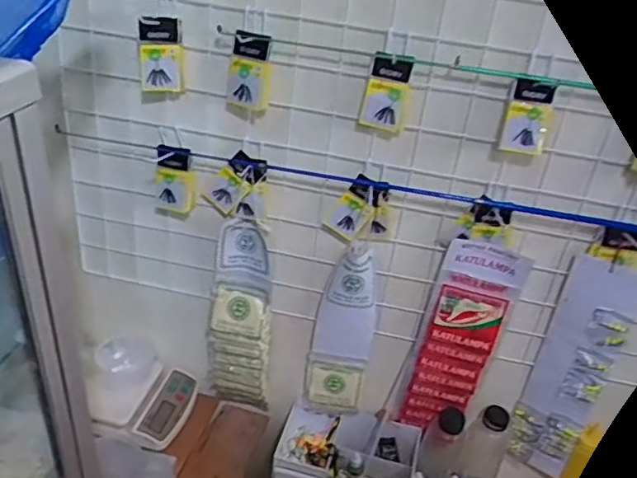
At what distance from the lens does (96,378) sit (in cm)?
99.1

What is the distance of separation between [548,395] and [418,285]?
0.25 meters

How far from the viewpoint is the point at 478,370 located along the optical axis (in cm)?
93.7

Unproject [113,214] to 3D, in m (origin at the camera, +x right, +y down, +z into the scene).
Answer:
(-0.318, -0.038, 0.961)

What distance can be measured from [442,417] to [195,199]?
0.53m

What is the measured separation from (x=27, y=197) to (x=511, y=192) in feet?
1.93

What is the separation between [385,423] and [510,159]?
1.678 feet

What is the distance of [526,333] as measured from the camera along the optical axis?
91.5cm

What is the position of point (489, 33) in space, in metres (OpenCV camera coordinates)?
(0.192, -0.231, 0.698)

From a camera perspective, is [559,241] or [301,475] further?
[301,475]

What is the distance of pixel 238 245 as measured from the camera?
36.92 inches

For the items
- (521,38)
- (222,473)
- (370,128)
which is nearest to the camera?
(521,38)

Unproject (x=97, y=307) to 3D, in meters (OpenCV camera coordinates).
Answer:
(-0.377, 0.118, 1.060)

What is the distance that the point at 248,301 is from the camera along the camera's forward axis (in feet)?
3.18

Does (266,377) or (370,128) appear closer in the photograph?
(370,128)

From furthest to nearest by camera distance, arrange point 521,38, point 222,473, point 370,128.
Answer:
point 222,473, point 370,128, point 521,38

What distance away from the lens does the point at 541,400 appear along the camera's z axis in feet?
3.10

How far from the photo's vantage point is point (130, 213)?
95.4 centimetres

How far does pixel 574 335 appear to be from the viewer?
2.796 ft

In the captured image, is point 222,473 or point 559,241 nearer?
point 559,241

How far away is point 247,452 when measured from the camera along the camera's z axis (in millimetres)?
1018

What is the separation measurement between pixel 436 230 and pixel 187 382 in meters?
0.53

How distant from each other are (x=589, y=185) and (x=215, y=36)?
19.97 inches
